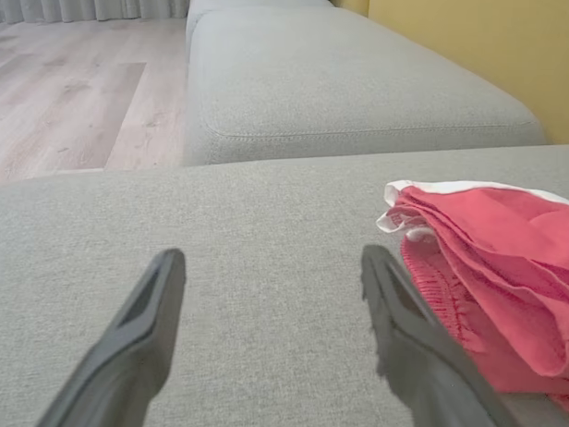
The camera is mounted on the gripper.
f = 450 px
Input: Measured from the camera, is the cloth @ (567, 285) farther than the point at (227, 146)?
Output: Nope
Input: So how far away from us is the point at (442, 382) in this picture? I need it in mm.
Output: About 70 mm.
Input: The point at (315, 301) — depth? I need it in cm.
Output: 27.8 cm from the camera.
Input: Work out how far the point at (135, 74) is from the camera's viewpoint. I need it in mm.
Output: That's 2096 mm.
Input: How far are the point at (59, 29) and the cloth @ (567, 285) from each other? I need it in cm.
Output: Around 358.8 cm.
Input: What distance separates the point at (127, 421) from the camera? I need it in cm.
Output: It's roughly 6.8 cm from the lens.
